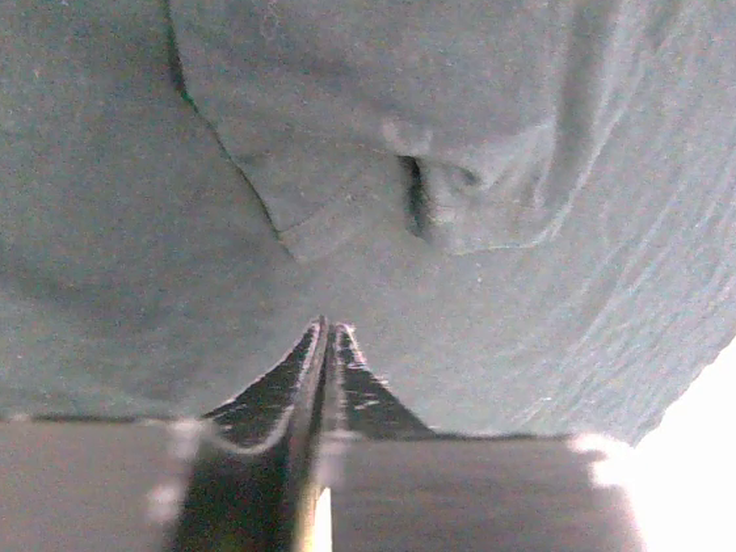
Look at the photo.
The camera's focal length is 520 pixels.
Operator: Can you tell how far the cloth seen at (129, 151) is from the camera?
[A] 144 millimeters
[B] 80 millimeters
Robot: A
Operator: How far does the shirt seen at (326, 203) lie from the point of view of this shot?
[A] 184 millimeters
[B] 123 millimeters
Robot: A
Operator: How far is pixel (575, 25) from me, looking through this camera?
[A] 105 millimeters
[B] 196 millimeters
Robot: B
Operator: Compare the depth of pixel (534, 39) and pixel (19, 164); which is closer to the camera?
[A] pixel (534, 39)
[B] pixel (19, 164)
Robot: B
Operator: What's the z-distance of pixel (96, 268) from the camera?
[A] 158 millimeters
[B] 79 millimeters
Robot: A
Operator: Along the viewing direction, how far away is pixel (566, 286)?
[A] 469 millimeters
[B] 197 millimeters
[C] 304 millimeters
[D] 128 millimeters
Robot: C
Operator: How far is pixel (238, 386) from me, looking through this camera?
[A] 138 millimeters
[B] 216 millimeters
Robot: B
